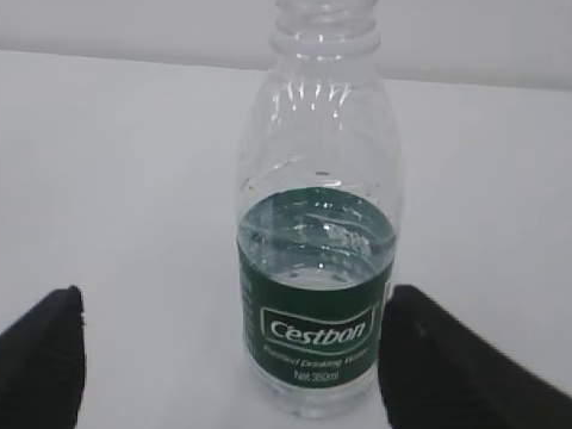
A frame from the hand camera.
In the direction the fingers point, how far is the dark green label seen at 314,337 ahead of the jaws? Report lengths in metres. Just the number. 0.070
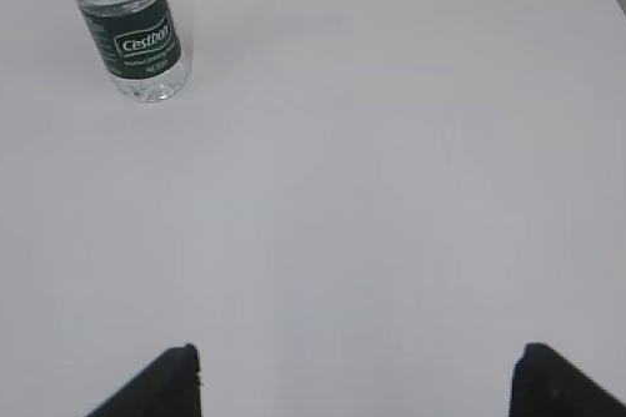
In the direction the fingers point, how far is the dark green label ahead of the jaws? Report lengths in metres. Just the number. 0.352
